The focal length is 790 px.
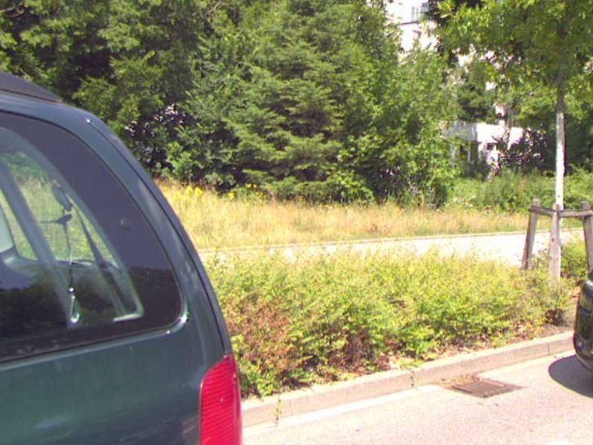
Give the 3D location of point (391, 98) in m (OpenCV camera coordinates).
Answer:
(2.28, -2.84, 18.57)

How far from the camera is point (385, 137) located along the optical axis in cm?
1901

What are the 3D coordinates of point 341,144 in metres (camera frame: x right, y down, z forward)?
(1.15, -1.89, 19.71)

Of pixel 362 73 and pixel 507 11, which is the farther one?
pixel 362 73

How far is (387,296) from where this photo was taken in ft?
22.5

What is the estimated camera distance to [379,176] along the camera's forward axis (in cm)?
1987

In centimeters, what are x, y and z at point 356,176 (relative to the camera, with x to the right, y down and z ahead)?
(150, -110, 1958)

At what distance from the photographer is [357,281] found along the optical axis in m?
5.85

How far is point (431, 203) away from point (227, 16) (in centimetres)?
910

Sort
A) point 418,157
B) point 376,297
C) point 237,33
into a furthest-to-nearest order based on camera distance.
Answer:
1. point 237,33
2. point 418,157
3. point 376,297

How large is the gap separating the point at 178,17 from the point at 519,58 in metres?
18.2

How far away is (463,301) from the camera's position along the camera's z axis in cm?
674

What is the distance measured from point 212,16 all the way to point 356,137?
26.1ft

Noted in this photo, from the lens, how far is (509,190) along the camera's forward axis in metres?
21.3

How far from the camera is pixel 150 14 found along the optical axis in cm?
2304

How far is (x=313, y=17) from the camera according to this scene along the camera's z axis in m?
20.1

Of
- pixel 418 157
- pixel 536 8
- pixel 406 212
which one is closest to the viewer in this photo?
pixel 536 8

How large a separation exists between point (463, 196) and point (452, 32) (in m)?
13.8

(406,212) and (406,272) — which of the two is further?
(406,212)

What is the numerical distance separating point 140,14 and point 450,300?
60.5ft

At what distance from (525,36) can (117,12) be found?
15.3 m

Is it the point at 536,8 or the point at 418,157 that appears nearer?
the point at 536,8

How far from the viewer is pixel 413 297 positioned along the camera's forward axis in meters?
6.39
